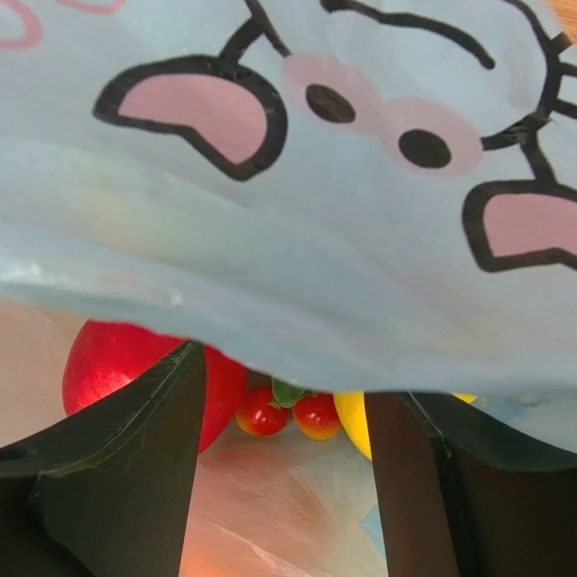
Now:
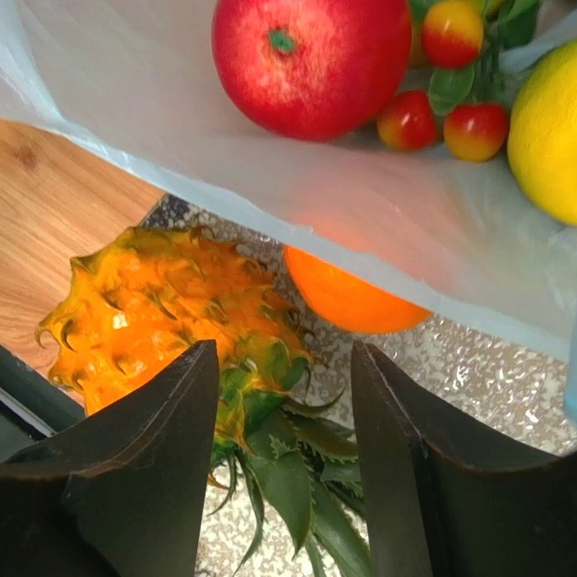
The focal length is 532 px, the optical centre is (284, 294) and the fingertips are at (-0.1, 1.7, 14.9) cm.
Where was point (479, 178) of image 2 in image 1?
[329, 460]
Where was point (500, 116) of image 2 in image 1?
[332, 411]
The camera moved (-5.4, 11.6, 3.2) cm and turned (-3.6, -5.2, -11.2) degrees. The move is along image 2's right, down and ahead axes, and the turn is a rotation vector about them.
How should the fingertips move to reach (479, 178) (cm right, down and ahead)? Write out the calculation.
Same point in image 1: (329, 460)
Lens distortion: small
Corrected for the turn = (329, 460) rotated by (3.6, 5.2, 11.2) degrees = (347, 436)
Shift in y = 436 − 178 = 258 px
Pixels from centre = 436 − 294 = 142 px
Depth = (focal length × move down − pixels from centre × move ahead) / shift = (532 × 11.6 − 142 × 3.2) / 258 = (6171.2 − 454.4) / 258 = 5716.8 / 258 = 22.2 cm
Right of the camera = (x − centre x) × depth / focal length = (479 − 284) × 22.2 / 532 = 8.1 cm
Down from the camera = (y − centre y) × depth / focal length = (178 − 294) × 22.2 / 532 = -4.8 cm
From the fingertips = (right, down, depth) − fingertips = (8.1, -4.8, 22.2) − (-0.1, 1.7, 14.9) = (8.2, -6.5, 7.3) cm
If I closed now, would that point be between the fingertips? no
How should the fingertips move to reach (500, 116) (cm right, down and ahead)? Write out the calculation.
Same point in image 1: (332, 411)
Lens distortion: small
Corrected for the turn = (332, 411) rotated by (3.6, 5.2, 11.2) degrees = (360, 389)
Shift in y = 389 − 116 = 273 px
Pixels from centre = 389 − 294 = 95 px
Depth = (focal length × move down − pixels from centre × move ahead) / shift = (532 × 11.6 − 95 × 3.2) / 273 = (6171.2 − 304) / 273 = 5867.2 / 273 = 21.5 cm
Right of the camera = (x − centre x) × depth / focal length = (500 − 284) × 21.5 / 532 = 8.7 cm
Down from the camera = (y − centre y) × depth / focal length = (116 − 294) × 21.5 / 532 = -7.2 cm
From the fingertips = (right, down, depth) − fingertips = (8.7, -7.2, 21.5) − (-0.1, 1.7, 14.9) = (8.8, -8.9, 6.6) cm
If I closed now, would that point be between the fingertips? no
